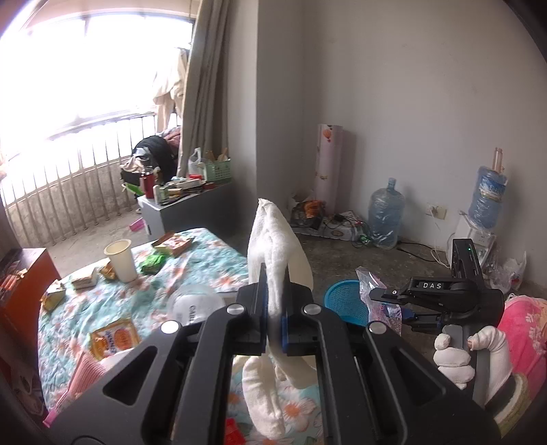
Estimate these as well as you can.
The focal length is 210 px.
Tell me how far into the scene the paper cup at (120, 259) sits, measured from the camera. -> The image puts the paper cup at (120, 259) at a depth of 37.1cm.
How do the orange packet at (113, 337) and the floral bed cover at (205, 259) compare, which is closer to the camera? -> Measured from the camera, the closer of the orange packet at (113, 337) and the floral bed cover at (205, 259) is the orange packet.
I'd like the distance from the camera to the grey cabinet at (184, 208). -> The grey cabinet at (184, 208) has a depth from the camera of 112.7cm.
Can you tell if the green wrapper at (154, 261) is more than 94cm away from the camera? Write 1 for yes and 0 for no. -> 0
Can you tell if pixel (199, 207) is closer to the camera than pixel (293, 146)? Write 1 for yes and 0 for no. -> 1
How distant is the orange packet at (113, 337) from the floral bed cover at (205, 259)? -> Between the floral bed cover at (205, 259) and the orange packet at (113, 337), the distance is 29.6cm.
